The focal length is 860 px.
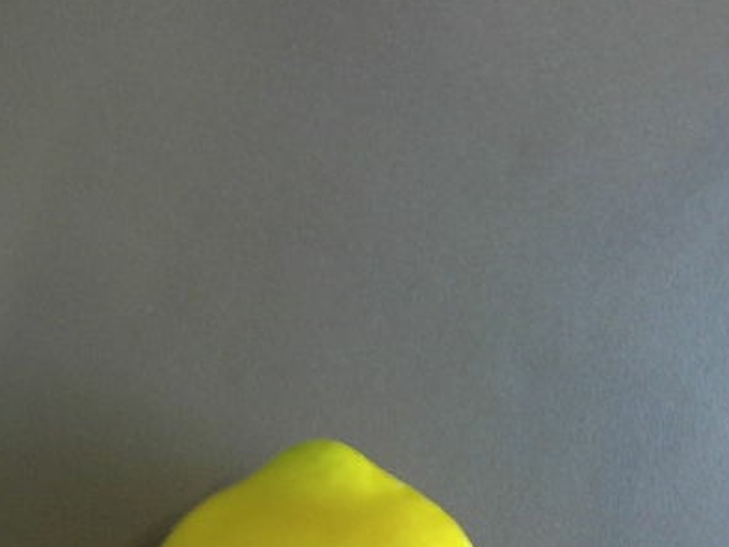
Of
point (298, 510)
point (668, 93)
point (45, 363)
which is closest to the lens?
point (298, 510)

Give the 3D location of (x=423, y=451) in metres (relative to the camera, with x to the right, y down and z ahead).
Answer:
(0.012, 0.037, 0.181)

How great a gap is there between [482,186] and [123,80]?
0.077m

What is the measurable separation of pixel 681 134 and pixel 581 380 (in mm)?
58

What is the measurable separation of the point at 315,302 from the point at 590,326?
0.060 meters

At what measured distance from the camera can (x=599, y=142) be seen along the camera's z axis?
0.189 meters

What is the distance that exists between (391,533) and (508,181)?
83mm

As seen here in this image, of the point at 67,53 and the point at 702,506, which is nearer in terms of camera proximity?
the point at 67,53

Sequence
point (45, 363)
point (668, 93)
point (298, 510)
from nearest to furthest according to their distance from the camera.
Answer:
1. point (298, 510)
2. point (45, 363)
3. point (668, 93)

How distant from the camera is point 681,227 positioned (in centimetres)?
19.2

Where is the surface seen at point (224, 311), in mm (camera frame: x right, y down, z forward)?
(-28, 8, 173)

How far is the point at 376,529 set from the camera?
0.132 metres

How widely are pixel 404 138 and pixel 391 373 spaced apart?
0.049 meters

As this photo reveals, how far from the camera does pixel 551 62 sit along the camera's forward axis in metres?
0.187

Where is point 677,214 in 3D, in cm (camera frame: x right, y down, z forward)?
(6.8, -1.3, 19.2)

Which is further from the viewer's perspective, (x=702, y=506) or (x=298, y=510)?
(x=702, y=506)

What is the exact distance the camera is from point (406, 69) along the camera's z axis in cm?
18.0

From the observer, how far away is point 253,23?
17.4 cm

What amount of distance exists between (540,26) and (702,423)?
0.093 metres

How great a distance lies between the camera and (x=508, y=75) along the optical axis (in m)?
0.185

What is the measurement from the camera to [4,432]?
164 mm

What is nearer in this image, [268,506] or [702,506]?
[268,506]

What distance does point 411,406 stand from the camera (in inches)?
7.09
